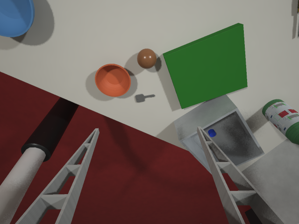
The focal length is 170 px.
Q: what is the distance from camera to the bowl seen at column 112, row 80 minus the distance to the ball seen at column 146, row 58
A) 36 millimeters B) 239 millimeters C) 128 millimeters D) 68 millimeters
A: D
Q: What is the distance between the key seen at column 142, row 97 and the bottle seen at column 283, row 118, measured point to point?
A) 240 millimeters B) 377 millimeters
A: B
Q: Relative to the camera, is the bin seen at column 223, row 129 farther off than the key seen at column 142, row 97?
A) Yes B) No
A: A
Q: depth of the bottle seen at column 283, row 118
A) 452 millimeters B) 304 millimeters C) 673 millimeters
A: A
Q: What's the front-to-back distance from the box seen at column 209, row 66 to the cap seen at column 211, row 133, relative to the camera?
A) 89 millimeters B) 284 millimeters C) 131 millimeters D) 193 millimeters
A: C
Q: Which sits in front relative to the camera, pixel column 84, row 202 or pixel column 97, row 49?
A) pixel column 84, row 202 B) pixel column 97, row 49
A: B
